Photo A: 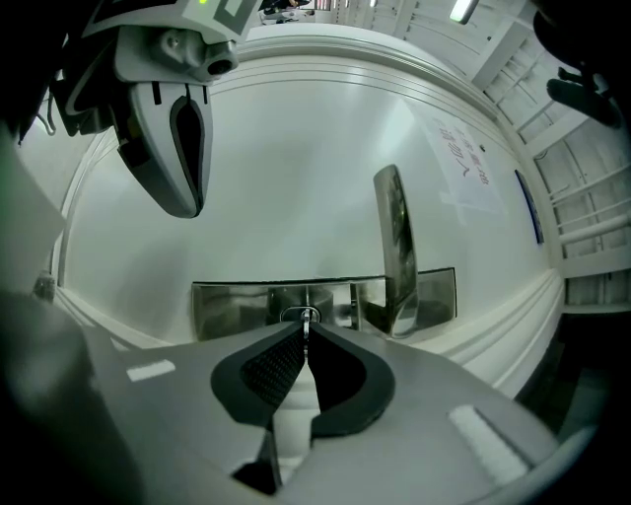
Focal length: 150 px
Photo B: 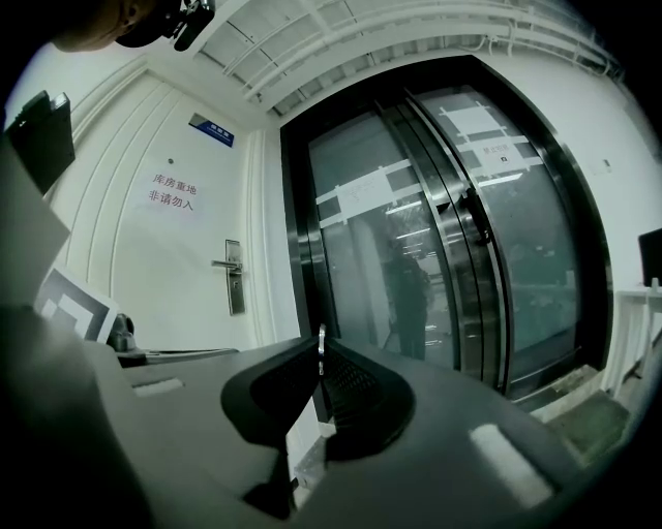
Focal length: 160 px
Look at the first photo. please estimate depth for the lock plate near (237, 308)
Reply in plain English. It's roughly 13.6 cm from the lens.
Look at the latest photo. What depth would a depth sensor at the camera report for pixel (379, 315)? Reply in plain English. Depth: 77.7 cm.
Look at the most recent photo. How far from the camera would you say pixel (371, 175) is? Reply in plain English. 84.9 cm or so.
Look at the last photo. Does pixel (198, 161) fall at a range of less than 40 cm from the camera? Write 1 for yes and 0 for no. 0
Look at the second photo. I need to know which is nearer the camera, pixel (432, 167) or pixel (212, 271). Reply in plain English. It looks like pixel (212, 271) is nearer.
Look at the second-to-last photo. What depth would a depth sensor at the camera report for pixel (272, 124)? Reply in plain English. 19.6 cm from the camera.
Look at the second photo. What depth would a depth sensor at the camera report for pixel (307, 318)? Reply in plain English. Pixel (307, 318) sits about 83.8 cm away.
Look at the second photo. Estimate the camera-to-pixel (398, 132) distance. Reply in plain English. That's 76.4 cm.
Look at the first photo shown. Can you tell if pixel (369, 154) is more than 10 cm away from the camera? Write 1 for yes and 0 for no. 1
